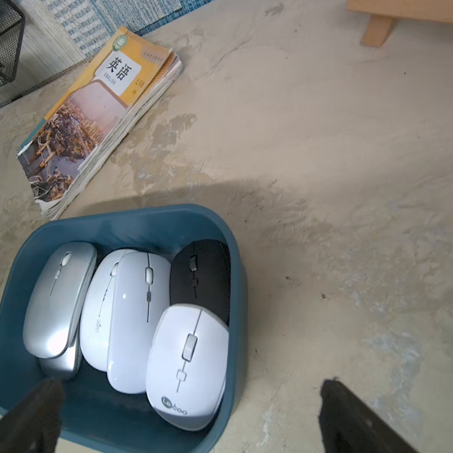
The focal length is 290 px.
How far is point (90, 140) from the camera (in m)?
0.406
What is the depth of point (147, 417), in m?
0.244
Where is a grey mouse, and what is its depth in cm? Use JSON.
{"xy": [58, 296], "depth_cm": 29.5}
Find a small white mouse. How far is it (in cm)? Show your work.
Pixel: (190, 342)
Opposite edges: (174, 425), (201, 307)
Size in the image = sqrt((201 - 174)**2 + (425 - 307)**2) = 121 px
True size ~ 8.5 cm
Distance from the camera = focal length * true size / size in the image = 290 * 8.5 / 121 = 20.4 cm
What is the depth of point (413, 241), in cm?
21.1
